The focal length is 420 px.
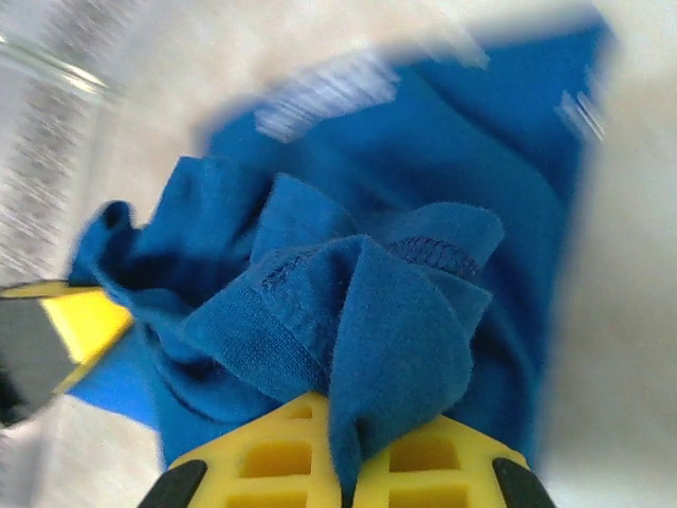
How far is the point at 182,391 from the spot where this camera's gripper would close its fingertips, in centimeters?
8.0

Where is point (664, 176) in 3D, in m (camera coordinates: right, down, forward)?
(0.098, -0.025, 0.124)

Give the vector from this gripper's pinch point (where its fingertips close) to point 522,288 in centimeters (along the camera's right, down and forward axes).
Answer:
(6.1, -2.5, 4.6)

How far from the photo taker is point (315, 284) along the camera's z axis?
0.090m

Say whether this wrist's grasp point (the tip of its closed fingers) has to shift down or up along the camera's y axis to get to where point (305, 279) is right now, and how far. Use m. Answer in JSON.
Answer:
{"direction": "up", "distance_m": 0.031}

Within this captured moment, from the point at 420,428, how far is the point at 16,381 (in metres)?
0.208

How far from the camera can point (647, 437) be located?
115 millimetres

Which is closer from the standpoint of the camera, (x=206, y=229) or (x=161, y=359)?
(x=161, y=359)

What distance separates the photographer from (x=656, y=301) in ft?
0.392

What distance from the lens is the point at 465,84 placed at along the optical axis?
0.180 meters

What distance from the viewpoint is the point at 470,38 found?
0.185 m

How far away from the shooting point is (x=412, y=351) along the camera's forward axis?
7.3cm

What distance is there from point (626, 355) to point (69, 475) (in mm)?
579

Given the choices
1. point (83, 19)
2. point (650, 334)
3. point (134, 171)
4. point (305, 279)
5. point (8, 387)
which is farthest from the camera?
point (83, 19)

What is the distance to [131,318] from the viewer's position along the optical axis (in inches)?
8.12

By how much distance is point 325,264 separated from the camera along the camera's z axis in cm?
9.0

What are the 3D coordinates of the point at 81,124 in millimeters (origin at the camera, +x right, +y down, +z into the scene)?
(-457, -239, 732)

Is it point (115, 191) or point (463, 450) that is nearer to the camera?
point (463, 450)

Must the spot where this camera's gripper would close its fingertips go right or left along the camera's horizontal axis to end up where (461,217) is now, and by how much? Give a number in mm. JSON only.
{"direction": "right", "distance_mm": 35}

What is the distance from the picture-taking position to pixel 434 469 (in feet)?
0.231

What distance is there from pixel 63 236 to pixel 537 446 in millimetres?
772

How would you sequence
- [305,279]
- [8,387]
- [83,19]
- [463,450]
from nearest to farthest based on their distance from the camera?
1. [463,450]
2. [305,279]
3. [8,387]
4. [83,19]

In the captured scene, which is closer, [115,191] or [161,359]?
[161,359]

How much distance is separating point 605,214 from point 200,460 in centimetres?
13.6

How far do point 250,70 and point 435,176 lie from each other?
0.763ft

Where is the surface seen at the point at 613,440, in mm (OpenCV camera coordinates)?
(80, 53, 120)

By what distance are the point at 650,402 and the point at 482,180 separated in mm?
88
